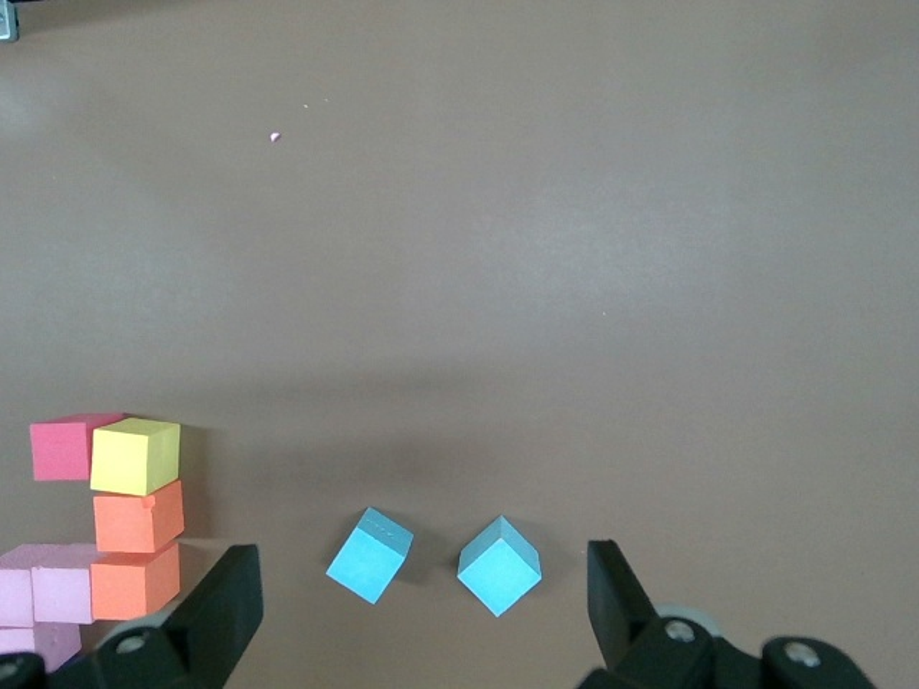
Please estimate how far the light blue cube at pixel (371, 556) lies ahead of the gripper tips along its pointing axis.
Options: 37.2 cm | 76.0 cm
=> 37.2 cm
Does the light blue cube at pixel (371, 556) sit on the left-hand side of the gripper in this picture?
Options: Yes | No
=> Yes
